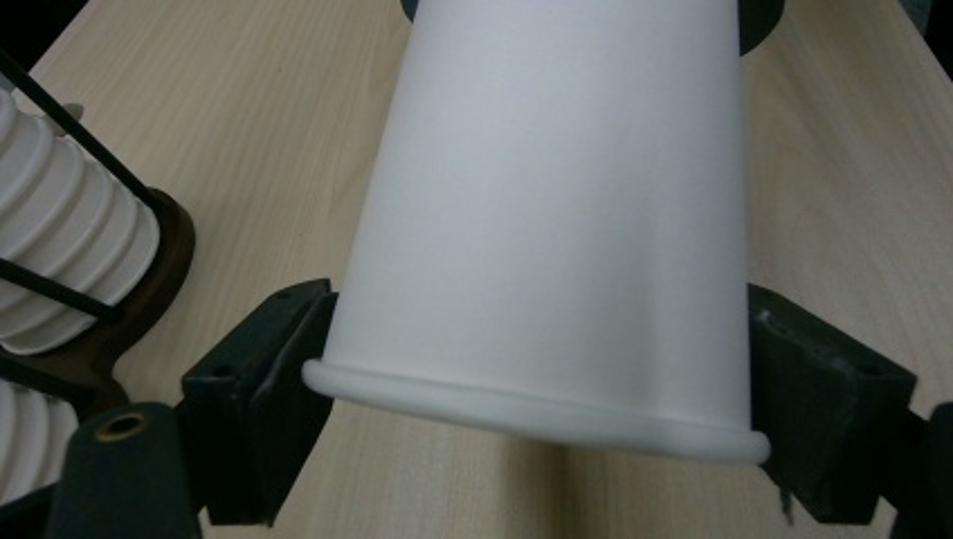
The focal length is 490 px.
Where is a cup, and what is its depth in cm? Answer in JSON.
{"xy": [551, 225], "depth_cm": 6.2}
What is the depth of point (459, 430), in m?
0.158
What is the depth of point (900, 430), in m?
0.061
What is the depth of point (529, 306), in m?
0.060
